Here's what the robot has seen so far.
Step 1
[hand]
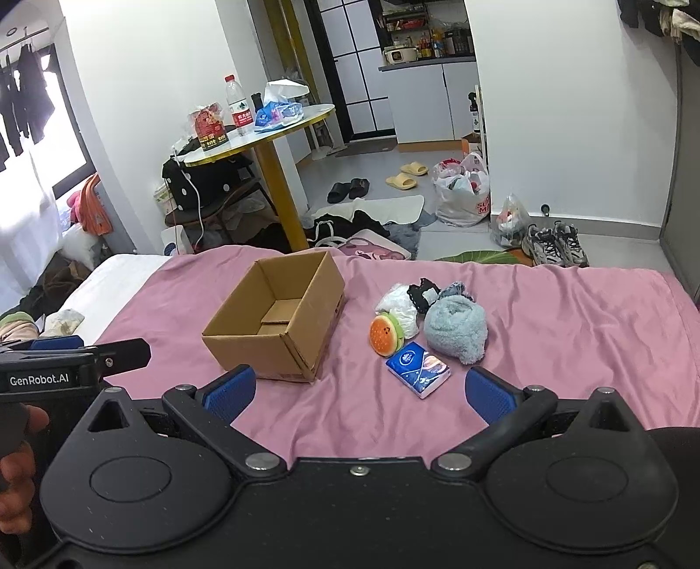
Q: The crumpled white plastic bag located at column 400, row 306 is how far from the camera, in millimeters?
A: Around 487 millimeters
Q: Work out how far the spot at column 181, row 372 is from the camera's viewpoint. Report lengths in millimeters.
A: Around 511 millimeters
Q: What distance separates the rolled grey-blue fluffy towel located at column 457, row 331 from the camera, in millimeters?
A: Around 380 millimeters
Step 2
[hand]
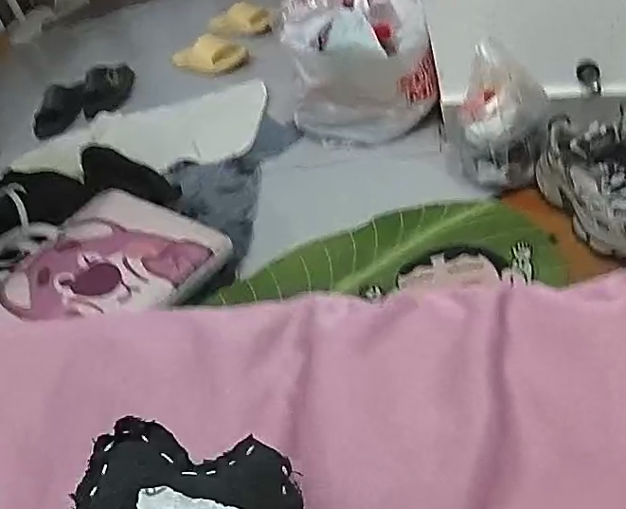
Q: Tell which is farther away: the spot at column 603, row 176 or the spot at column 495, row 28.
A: The spot at column 495, row 28
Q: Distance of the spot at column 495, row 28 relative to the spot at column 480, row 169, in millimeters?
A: Around 244 millimeters
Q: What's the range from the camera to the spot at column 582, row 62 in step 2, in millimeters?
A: Around 1091 millimeters
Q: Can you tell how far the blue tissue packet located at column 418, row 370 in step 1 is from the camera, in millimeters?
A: Around 395 millimeters
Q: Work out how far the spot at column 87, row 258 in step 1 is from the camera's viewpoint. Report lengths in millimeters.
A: Around 1803 millimeters
